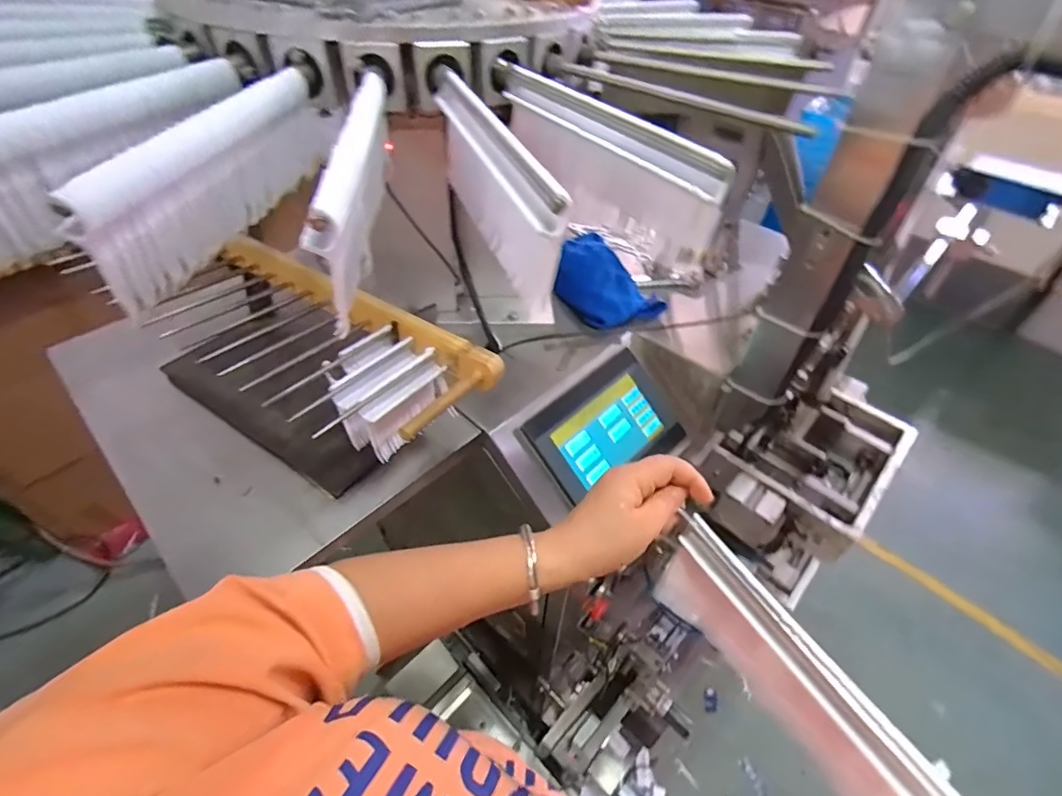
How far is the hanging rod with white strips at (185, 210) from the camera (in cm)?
31.4
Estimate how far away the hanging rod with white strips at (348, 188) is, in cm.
30.8
